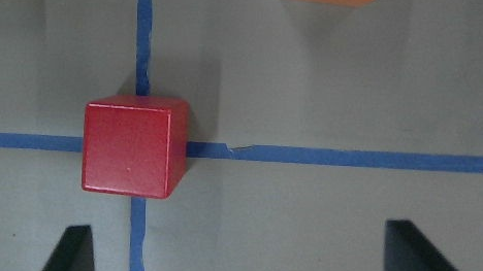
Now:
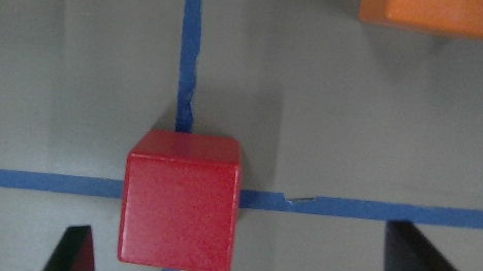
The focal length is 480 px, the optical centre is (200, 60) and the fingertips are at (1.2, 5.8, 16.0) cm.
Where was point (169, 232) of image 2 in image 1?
[122, 165]
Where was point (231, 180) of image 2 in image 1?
[166, 122]
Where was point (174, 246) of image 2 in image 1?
[127, 176]
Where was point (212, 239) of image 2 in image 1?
[154, 170]
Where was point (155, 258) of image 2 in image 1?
[111, 186]
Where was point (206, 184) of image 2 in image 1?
[149, 126]
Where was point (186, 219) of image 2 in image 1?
[135, 155]
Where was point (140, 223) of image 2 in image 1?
[98, 158]
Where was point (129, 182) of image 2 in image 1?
[88, 127]
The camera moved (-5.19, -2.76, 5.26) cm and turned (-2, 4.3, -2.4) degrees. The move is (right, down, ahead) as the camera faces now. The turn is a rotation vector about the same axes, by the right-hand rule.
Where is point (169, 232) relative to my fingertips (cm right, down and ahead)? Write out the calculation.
Same point in image 1: (122, 165)
Lens distortion: small
Corrected for the turn = (122, 165) rotated by (2, -4.3, 2.4) degrees = (81, 145)
Parallax in x = 81 - 169 = -88 px
Pixels from centre = 81 - 200 = -119 px
Depth = (focal length * move right - pixels from centre * move ahead) / parallax = (480 * (-5.19) - (-119) * 5.26) / (-88) = (-2491.2 - (-625.94)) / (-88) = -1865.26 / (-88) = 21.2 cm
Right of the camera = (x - centre x) * depth / focal length = (169 - 200) * 21.2 / 480 = -1.4 cm
Down from the camera = (y - centre y) * depth / focal length = (232 - 60) * 21.2 / 480 = 7.6 cm
Offset = (right, down, depth) - fingertips = (-1.4, 7.6, 21.2) - (1.2, 5.8, 16.0) = (-2.6, 1.8, 5.2) cm
Between the fingers? no
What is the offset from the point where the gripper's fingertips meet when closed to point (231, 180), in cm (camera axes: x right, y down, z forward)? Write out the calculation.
Same point in image 1: (166, 122)
Lens distortion: small
Corrected for the turn = (166, 122) rotated by (2, -4.3, 2.4) degrees = (128, 103)
Parallax in x = 128 - 231 = -103 px
Pixels from centre = 128 - 200 = -72 px
Depth = (focal length * move right - pixels from centre * move ahead) / parallax = (480 * (-5.19) - (-72) * 5.26) / (-103) = (-2491.2 - (-378.72)) / (-103) = -2112.48 / (-103) = 20.5 cm
Right of the camera = (x - centre x) * depth / focal length = (231 - 200) * 20.5 / 480 = 1.3 cm
Down from the camera = (y - centre y) * depth / focal length = (180 - 60) * 20.5 / 480 = 5.1 cm
Offset = (right, down, depth) - fingertips = (1.3, 5.1, 20.5) - (1.2, 5.8, 16.0) = (0.1, -0.7, 4.5) cm
Between the fingers? no
